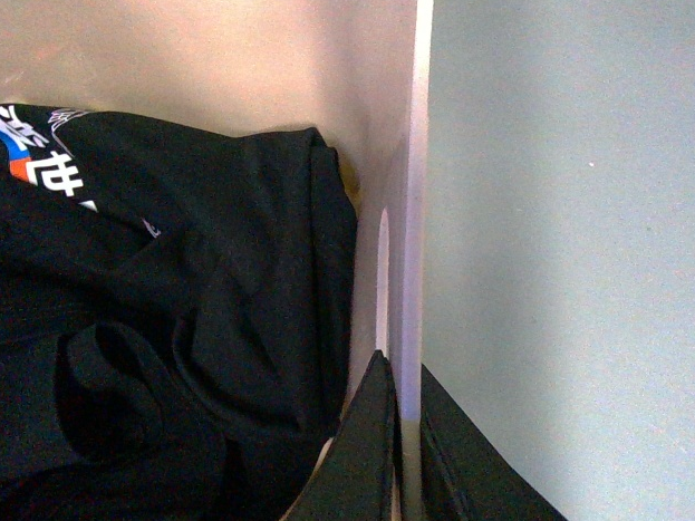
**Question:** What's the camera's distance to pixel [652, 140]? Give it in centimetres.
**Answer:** Roughly 38.1 centimetres.

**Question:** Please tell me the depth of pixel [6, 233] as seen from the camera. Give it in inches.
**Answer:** Roughly 10.6 inches.

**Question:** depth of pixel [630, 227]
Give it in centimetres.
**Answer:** Roughly 36.4 centimetres.

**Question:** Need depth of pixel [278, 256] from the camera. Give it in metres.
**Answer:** Roughly 0.227 metres.

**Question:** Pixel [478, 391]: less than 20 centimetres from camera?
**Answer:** No.

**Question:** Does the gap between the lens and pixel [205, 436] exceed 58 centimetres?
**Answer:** No.

